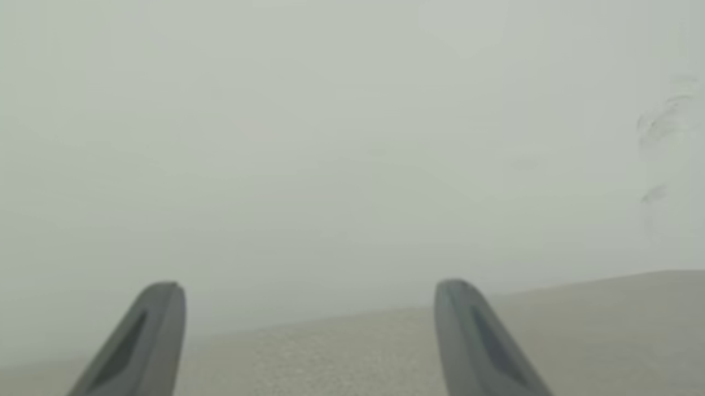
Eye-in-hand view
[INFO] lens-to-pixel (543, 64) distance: 705 millimeters
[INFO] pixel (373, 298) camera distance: 708 millimeters
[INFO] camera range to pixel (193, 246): 610 millimeters
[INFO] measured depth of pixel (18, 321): 567 millimeters
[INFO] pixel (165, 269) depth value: 606 millimeters
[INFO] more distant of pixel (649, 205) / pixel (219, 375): pixel (649, 205)
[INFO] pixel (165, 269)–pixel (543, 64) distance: 452 millimeters
